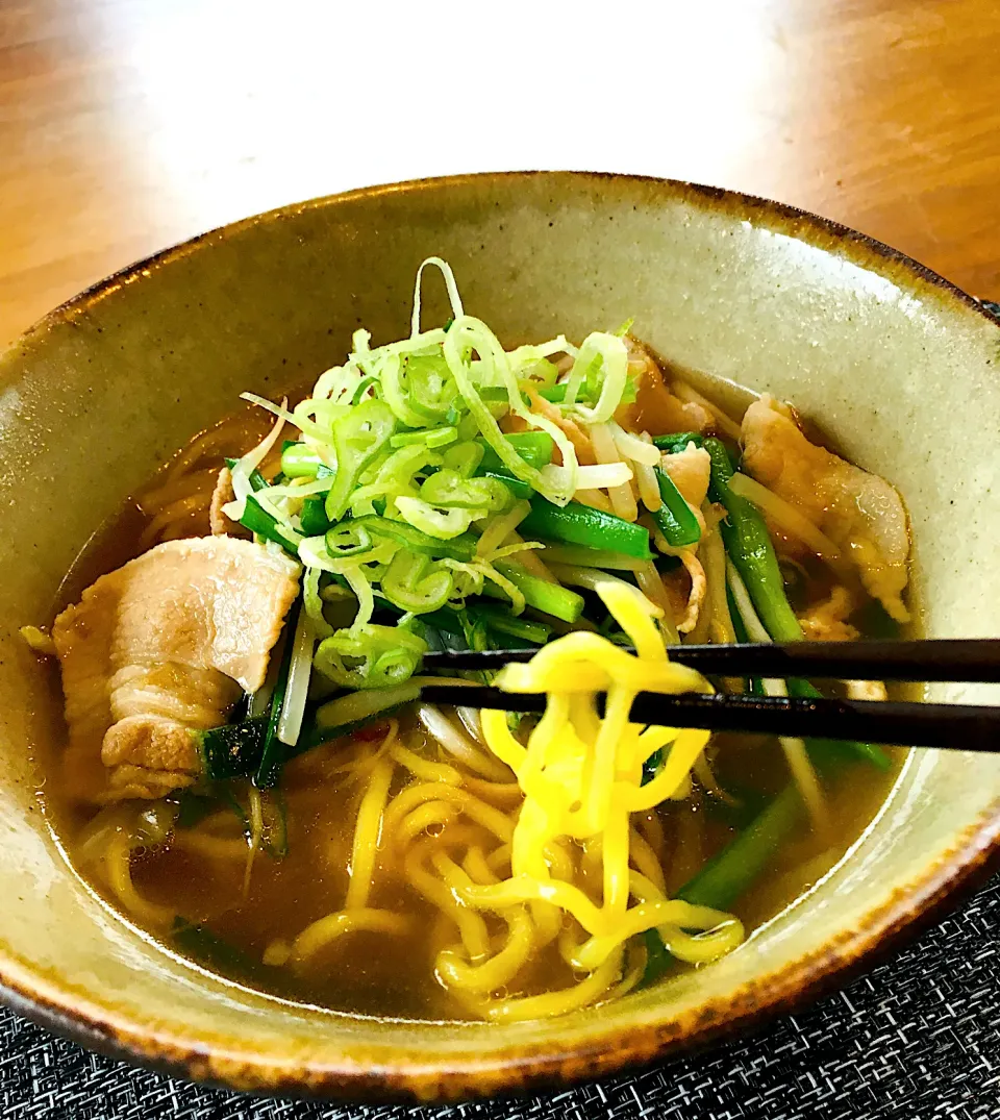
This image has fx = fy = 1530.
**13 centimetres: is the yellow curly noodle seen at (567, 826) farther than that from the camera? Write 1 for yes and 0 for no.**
1

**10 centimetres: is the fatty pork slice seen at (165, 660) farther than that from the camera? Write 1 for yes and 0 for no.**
1

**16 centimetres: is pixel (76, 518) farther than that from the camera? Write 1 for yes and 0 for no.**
1

